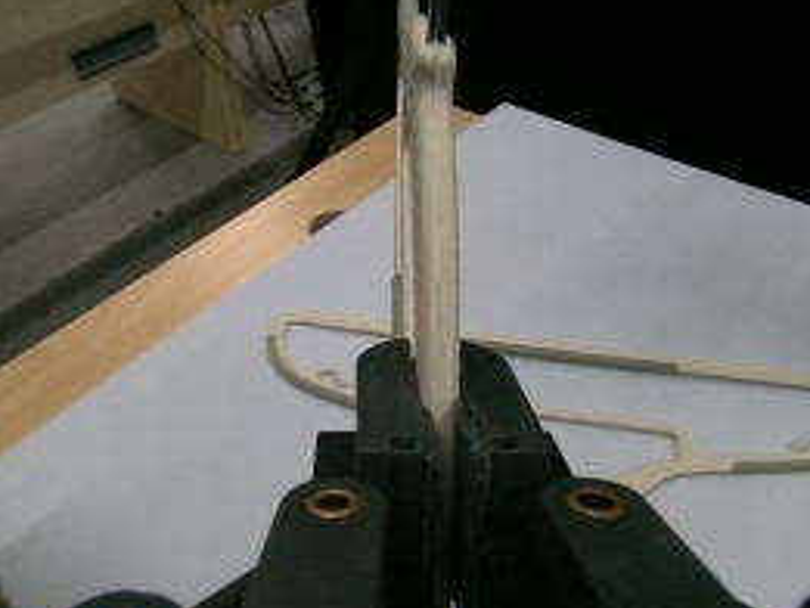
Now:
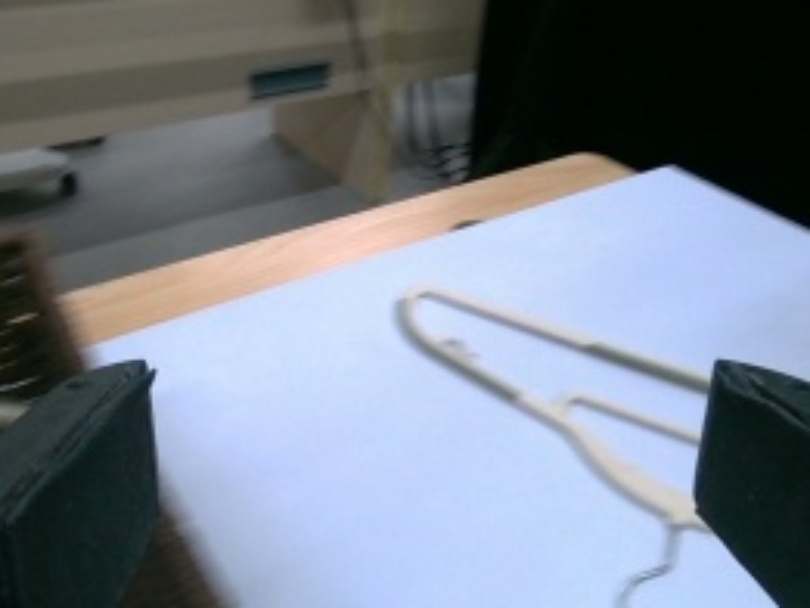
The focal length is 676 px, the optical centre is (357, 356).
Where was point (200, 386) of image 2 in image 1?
[93, 490]
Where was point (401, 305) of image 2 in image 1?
[272, 342]
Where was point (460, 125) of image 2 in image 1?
[307, 49]
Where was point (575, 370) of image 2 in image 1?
hidden
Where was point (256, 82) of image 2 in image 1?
[79, 61]
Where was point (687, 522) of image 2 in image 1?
hidden
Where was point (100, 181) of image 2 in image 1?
out of view
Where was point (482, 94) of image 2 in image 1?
[320, 20]
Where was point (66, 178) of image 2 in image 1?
out of view
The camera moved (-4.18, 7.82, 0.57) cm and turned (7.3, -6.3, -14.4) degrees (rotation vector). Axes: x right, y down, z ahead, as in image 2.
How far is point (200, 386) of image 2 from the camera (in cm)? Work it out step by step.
In image 1: (93, 490)
Lens distortion: small
Without the rotation = (93, 490) rotated by (-7.3, 6.3, 14.4) degrees = (134, 513)
Parallax in y = 513 − 386 = 127 px
Pixels from centre = 513 − 356 = 157 px
Depth = (focal length × move down − pixels from centre × move ahead) ÷ parallax = (676 × 7.82 − 157 × 0.57) ÷ 127 = (5286.32 − 89.49) ÷ 127 = 5196.83 ÷ 127 = 40.9 cm
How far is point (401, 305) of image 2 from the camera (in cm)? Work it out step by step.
In image 1: (272, 342)
Lens distortion: small
Without the rotation = (272, 342) rotated by (-7.3, 6.3, 14.4) degrees = (341, 416)
Parallax in y = 416 − 305 = 111 px
Pixels from centre = 416 − 356 = 60 px
Depth = (focal length × move down − pixels from centre × move ahead) ÷ parallax = (676 × 7.82 − 60 × 0.57) ÷ 111 = (5286.32 − 34.2) ÷ 111 = 5252.12 ÷ 111 = 47.3 cm
